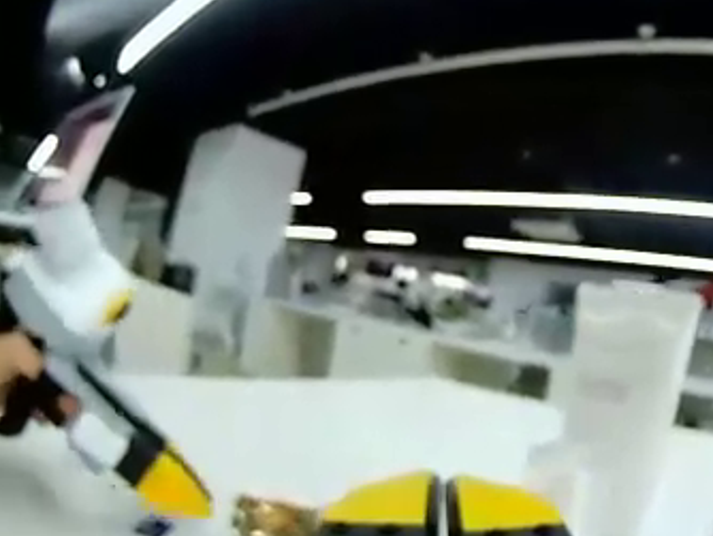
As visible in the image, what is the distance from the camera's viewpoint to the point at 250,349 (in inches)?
132.89

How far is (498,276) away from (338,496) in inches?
169.61

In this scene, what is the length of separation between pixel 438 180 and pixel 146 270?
10.843 feet

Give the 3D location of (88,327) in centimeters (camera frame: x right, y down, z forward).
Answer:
(-15.8, 3.2, 23.0)

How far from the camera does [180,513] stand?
9.14 inches

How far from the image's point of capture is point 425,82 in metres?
3.437

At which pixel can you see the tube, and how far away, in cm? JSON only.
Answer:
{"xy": [628, 408], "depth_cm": 15.9}

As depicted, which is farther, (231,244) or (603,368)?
(231,244)

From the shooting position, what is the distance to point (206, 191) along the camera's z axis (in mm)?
4501

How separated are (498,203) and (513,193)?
190mm

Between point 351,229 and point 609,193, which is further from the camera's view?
point 351,229

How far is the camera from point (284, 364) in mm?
3312

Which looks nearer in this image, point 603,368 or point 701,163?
point 603,368

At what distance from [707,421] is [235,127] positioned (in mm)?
5003

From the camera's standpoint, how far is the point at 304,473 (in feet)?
1.244

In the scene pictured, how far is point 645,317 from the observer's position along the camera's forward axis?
0.540 ft

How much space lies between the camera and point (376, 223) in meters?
4.911

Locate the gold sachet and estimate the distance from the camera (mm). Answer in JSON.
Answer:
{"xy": [270, 515], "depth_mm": 285}

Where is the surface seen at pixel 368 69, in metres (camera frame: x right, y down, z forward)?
(0.042, -1.609, 3.450)
